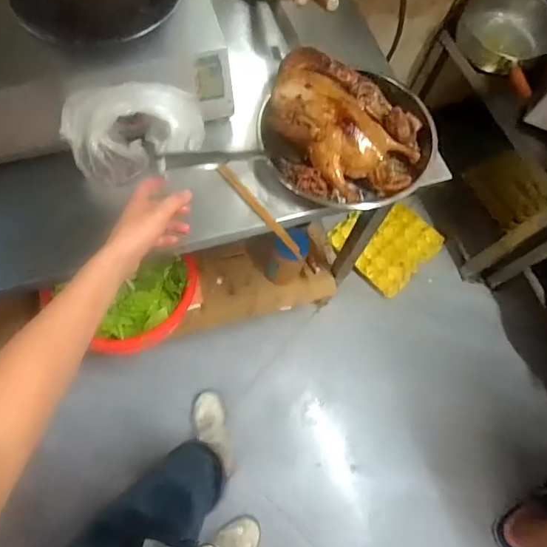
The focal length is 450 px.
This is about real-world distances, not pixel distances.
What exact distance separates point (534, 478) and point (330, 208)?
1.115 metres

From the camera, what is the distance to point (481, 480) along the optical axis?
139.4 centimetres

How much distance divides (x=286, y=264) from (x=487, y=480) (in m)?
0.861

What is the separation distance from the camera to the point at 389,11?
3.571ft

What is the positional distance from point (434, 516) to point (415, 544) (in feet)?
0.305

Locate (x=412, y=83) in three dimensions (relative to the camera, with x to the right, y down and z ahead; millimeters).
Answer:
(419, -589, 1405)

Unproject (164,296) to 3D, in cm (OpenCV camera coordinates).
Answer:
(-25.1, 5.1, 98.6)

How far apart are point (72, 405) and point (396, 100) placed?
3.760 ft

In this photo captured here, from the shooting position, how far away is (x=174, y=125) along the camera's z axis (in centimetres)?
63.8

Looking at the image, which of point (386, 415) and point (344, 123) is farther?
point (386, 415)

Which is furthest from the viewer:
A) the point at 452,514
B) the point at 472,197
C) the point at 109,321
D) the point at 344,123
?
the point at 472,197

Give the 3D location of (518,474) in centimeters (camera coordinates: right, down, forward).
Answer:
(68.1, 56.7, 139.4)

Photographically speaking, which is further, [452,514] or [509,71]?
[452,514]

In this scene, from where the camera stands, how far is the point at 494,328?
1.470m

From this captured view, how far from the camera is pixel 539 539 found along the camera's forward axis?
1315 millimetres

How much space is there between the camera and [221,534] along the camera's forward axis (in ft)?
3.830

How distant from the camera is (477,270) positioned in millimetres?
1510

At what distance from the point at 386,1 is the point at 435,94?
0.390 meters

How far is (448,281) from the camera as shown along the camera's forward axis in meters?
1.517

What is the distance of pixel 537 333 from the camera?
1.461 meters

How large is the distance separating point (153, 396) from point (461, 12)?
4.595 feet

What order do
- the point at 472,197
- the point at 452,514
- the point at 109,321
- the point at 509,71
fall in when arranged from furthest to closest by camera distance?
the point at 472,197
the point at 452,514
the point at 509,71
the point at 109,321

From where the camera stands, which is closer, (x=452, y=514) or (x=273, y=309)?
(x=273, y=309)
